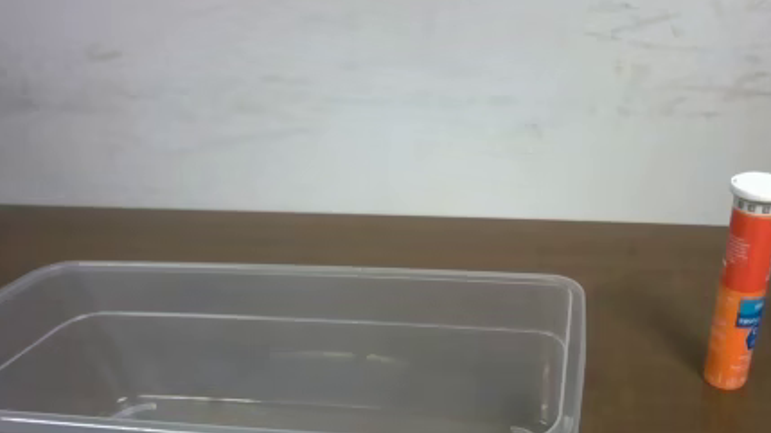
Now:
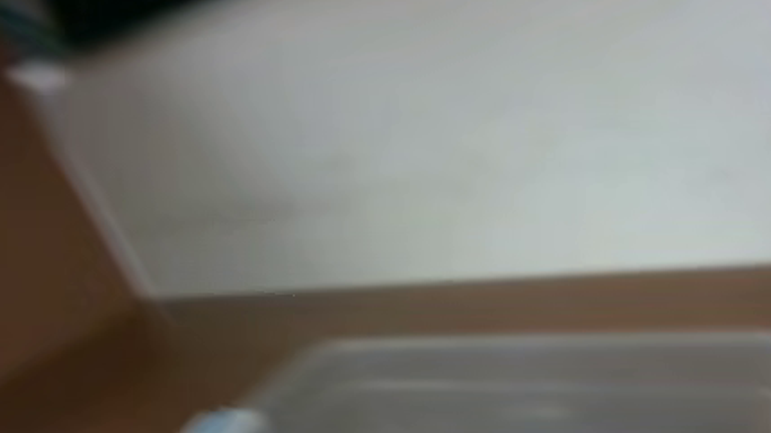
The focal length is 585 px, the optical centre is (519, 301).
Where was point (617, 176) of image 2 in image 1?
[429, 116]
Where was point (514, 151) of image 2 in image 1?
[320, 73]
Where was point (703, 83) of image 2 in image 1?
[520, 32]
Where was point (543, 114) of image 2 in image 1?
[355, 36]
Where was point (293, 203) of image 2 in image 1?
[33, 95]
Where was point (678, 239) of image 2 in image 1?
[486, 188]
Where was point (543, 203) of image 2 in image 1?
[350, 135]
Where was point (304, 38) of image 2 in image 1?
out of view
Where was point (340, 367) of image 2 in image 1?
[81, 292]
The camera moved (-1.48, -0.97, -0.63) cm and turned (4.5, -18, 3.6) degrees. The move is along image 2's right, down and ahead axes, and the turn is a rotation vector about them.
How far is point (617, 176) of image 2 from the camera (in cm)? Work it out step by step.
Match in image 1: (429, 116)
Lens distortion: small
Corrected for the turn = (429, 116) rotated by (-4.5, 18, -3.6) degrees = (604, 166)
Parallax in x = 604 - 617 = -13 px
Pixels from centre = 604 - 519 = 85 px
Depth = (focal length × move right - pixels from centre × move ahead) / parallax = (585 × (-1.48) - 85 × (-0.63)) / (-13) = (-865.8 - (-53.55)) / (-13) = -812.25 / (-13) = 62.5 cm
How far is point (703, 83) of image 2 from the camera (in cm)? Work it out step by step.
Match in image 1: (520, 32)
Lens distortion: small
Corrected for the turn = (520, 32) rotated by (-4.5, 18, -3.6) degrees = (691, 70)
Parallax in y = 70 - 83 = -13 px
Pixels from centre = 70 - 301 = -231 px
Depth = (focal length × move down - pixels from centre × move ahead) / parallax = (585 × (-0.97) - (-231) × (-0.63)) / (-13) = (-567.45 - 145.53) / (-13) = -712.98 / (-13) = 54.8 cm
